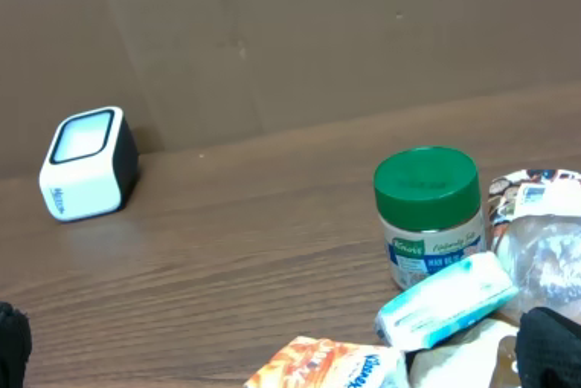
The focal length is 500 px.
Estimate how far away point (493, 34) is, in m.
0.55
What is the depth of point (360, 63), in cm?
59.4
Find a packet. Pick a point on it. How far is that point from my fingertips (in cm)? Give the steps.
Where the fingertips would meet: at (281, 331), depth ≈ 9.5 cm
Packet: at (328, 382), depth ≈ 24.3 cm
Ahead = object depth − fingertip depth = 24.3 − 9.5 = 14.8 cm
Right of the fingertips ≈ 2.3 cm
Down from the fingertips ≈ 8.0 cm
Straight-line distance = √(ahead² + right² + down²) = √(14.8² + 2.3² + 8.0²) = 17.0 cm
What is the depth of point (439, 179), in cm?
30.1
